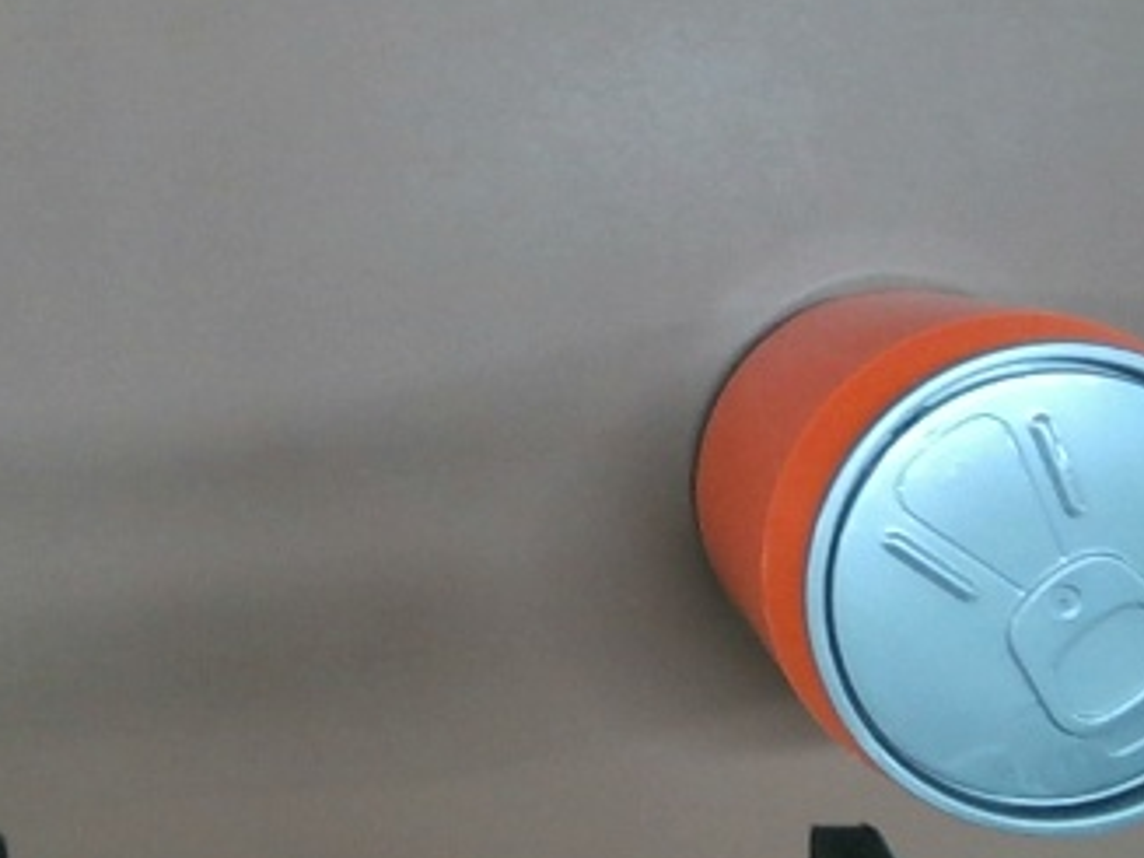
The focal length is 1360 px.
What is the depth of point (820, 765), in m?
0.663
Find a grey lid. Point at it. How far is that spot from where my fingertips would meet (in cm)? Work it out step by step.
Where the fingertips would meet: pixel (412, 849), depth ≈ 16.4 cm
Grey lid: pixel (1058, 576), depth ≈ 44.5 cm
Ahead = object depth - fingertip depth = 44.5 - 16.4 = 28.1 cm
Right of the fingertips ≈ 19.4 cm
Down from the fingertips ≈ 1.3 cm
Straight-line distance = sqrt(ahead^2 + right^2 + down^2) = sqrt(28.1^2 + 19.4^2 + 1.3^2) = 34.2 cm
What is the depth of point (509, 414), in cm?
64.6
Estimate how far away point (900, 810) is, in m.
0.665
